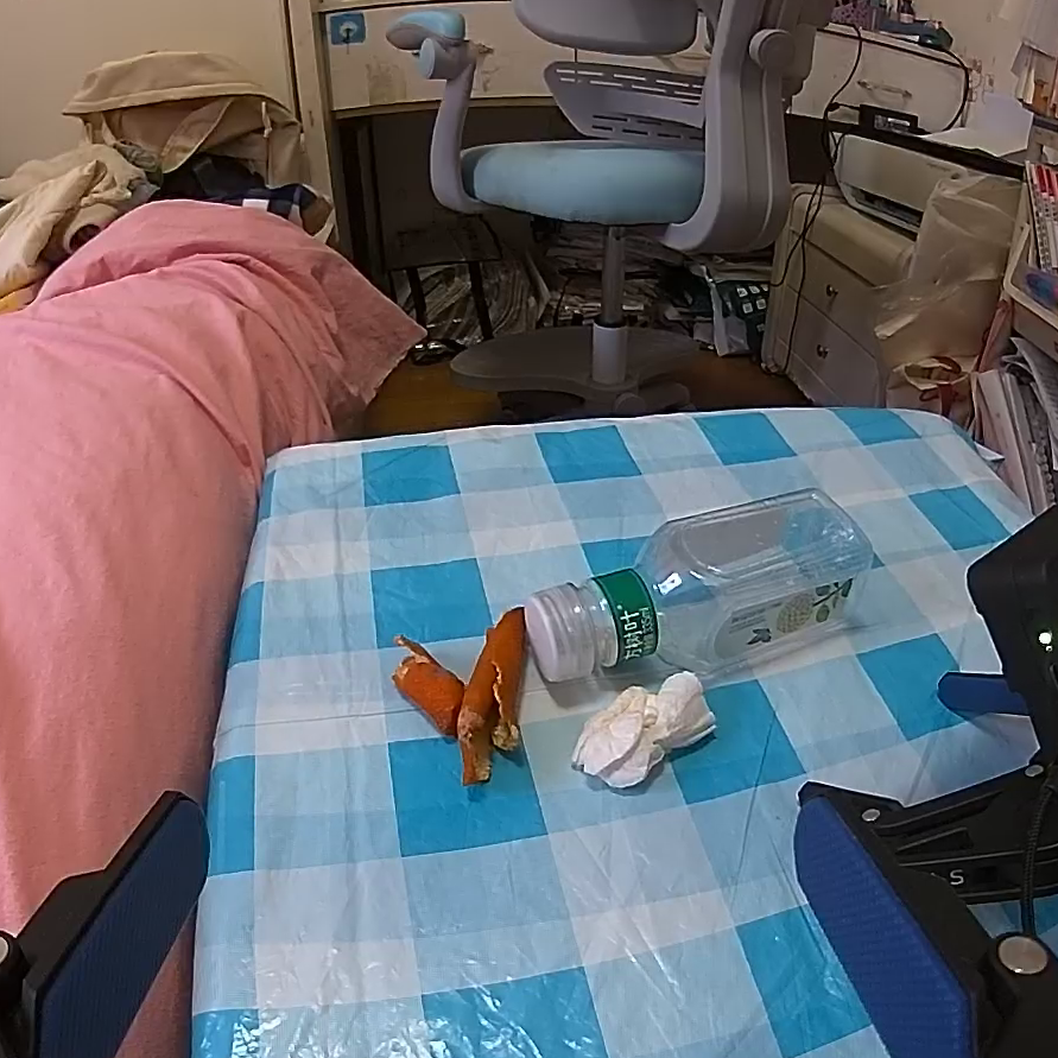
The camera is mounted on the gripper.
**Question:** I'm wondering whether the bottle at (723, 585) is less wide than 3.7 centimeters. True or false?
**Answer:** False

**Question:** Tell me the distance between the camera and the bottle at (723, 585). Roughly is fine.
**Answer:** ~29 centimeters

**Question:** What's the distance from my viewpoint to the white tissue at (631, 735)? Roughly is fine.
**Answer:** ~27 centimeters

